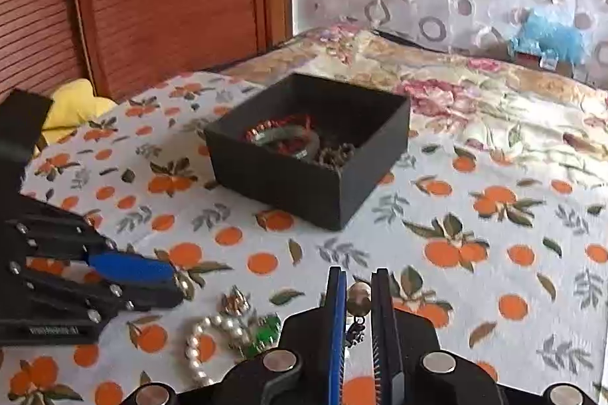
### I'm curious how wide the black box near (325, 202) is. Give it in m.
0.156

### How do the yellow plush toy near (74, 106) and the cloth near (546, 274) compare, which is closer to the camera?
cloth

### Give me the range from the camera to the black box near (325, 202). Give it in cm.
28.5

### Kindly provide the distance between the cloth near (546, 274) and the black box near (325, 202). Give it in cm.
16.6

